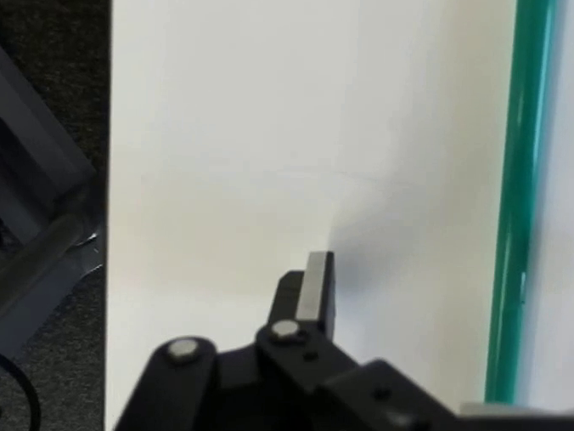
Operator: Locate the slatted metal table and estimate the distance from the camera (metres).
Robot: I don't see any slatted metal table in this image.
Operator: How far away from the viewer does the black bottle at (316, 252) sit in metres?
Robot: I'd need a view that shows the black bottle, and this one doesn't.
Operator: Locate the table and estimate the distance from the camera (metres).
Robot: (253, 112), 0.146 m
